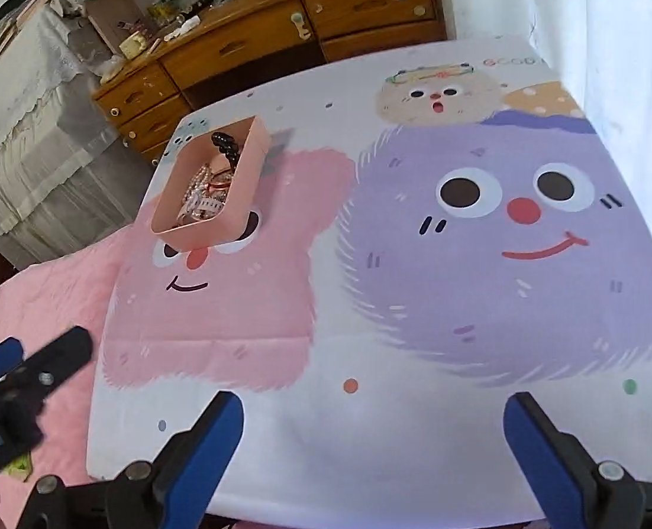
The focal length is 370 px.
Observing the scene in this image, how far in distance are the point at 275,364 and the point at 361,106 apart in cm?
35.6

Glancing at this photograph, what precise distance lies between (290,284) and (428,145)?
0.711 ft

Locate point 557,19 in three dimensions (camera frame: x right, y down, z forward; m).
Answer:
(0.276, -0.326, 0.311)

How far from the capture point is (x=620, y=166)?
28.2 centimetres

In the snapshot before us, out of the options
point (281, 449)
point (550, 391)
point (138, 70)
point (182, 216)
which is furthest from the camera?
point (138, 70)

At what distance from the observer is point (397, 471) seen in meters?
0.233

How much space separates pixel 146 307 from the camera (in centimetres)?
41.8

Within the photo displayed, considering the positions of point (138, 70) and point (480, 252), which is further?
point (138, 70)

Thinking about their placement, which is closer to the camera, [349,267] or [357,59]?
[349,267]

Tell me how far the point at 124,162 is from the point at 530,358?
1.545 metres

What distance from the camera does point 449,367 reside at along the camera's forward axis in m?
0.259

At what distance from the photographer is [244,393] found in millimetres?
311

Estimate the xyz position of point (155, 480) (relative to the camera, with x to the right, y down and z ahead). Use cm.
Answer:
(-4.2, 4.9, 6.8)

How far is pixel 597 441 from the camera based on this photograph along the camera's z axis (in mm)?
185

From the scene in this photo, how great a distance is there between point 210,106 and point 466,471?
707 mm

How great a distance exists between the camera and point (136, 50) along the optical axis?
1.011 metres

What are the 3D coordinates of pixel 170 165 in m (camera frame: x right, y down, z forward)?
(-0.274, -0.175, 0.575)

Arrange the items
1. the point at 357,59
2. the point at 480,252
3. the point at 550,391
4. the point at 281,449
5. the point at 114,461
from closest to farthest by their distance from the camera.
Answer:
the point at 550,391
the point at 281,449
the point at 480,252
the point at 114,461
the point at 357,59

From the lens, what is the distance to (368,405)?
26.7cm

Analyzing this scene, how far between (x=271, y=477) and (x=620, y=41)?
49.6 cm

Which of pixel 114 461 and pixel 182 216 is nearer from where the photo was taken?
pixel 114 461

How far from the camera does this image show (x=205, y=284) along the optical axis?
39.7 centimetres

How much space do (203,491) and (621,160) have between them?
43.2cm
